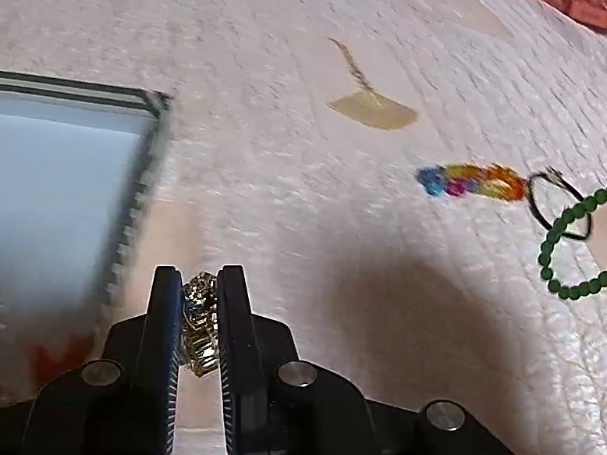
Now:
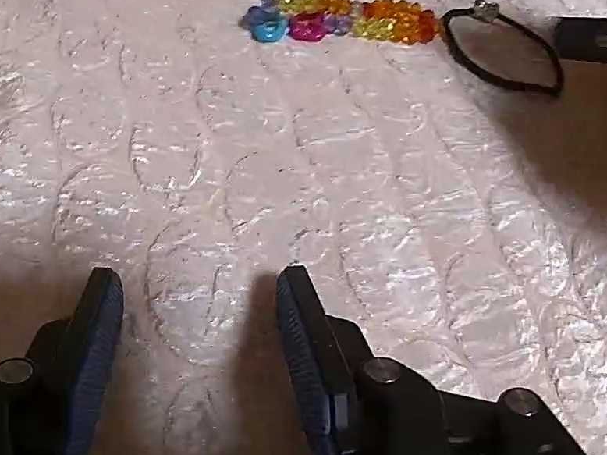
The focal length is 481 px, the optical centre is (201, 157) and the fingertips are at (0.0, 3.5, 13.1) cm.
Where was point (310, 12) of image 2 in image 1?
[459, 177]
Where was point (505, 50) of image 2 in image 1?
[561, 207]
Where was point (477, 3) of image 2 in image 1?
[548, 169]
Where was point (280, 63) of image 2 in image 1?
[442, 212]
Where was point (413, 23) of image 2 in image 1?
[512, 185]
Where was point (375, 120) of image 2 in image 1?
[491, 256]
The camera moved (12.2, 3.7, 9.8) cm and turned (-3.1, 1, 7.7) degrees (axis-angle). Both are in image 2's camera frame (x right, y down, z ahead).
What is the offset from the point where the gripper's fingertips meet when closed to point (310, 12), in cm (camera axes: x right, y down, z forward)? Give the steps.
Same point in image 1: (459, 177)
Lens distortion: too large to triangulate
Depth by eye ≈ 19.7 cm
Right of the camera ≈ 4.7 cm
Down from the camera ≈ -6.2 cm
From the fingertips = (right, down, depth) - fingertips = (4.7, -6.2, 19.7) - (0.0, 3.5, 13.1) = (4.7, -9.7, 6.6) cm
Is that point where the fingertips would close? no
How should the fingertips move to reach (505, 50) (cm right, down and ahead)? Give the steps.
Same point in image 1: (561, 207)
Lens distortion: too large to triangulate
Depth by eye ≈ 19.7 cm
Right of the camera ≈ 14.8 cm
Down from the camera ≈ -5.2 cm
From the fingertips = (right, down, depth) - fingertips = (14.8, -5.2, 19.7) - (0.0, 3.5, 13.1) = (14.8, -8.7, 6.6) cm
Is that point where the fingertips would close? no
